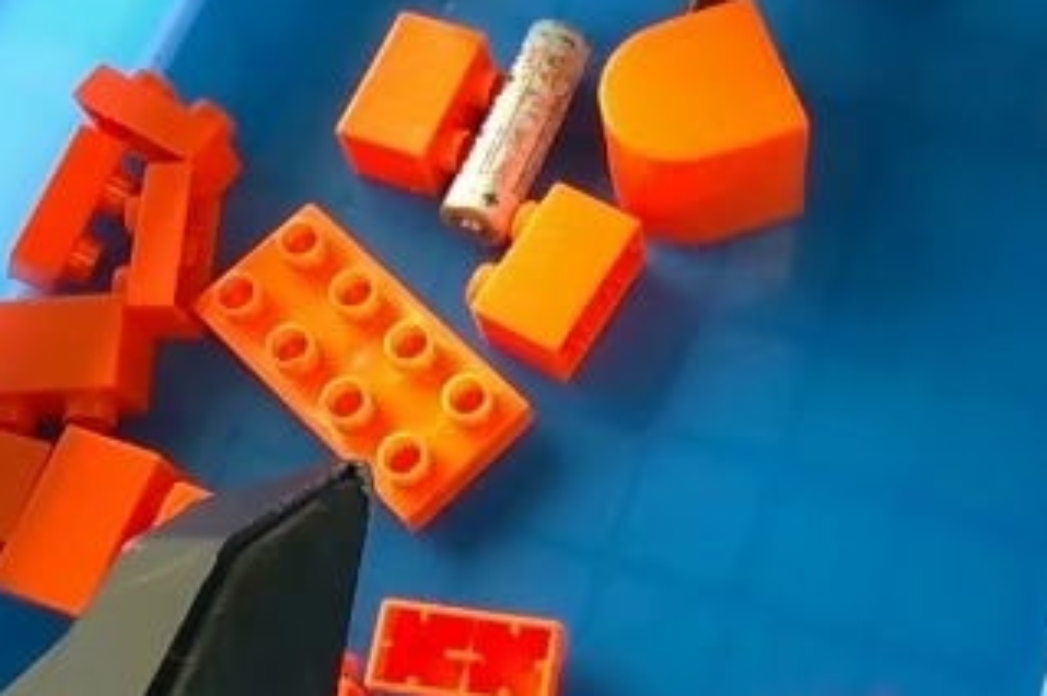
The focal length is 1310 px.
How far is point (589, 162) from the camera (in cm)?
24.6
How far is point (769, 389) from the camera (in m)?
0.232
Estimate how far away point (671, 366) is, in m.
0.233
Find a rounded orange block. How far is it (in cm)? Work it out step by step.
Position in the image: (704, 109)
Edge pixels: (669, 20), (737, 236)
Span in the image = sqrt((737 - 669)^2 + (236 - 20)^2) = 226 px
Physical span: about 4.0 cm
Distance from the camera = focal length * physical span / span in the image = 1310 * 4.0 / 226 = 23.2 cm
